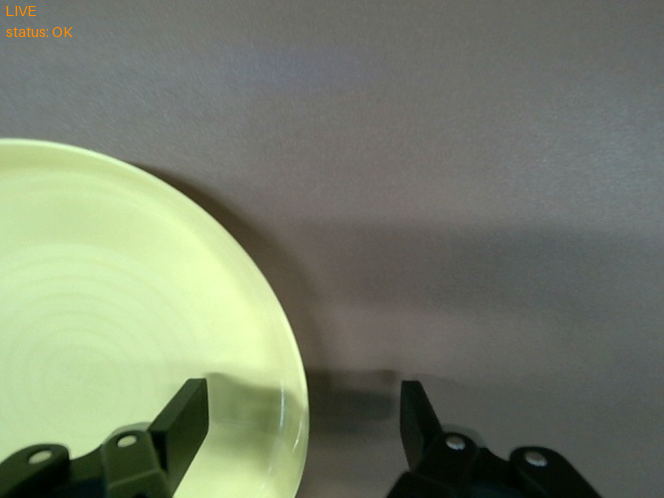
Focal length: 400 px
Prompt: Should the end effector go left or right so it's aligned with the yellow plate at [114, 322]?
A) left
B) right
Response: A) left

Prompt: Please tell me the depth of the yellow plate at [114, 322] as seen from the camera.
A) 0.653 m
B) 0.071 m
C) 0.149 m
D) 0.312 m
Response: C) 0.149 m

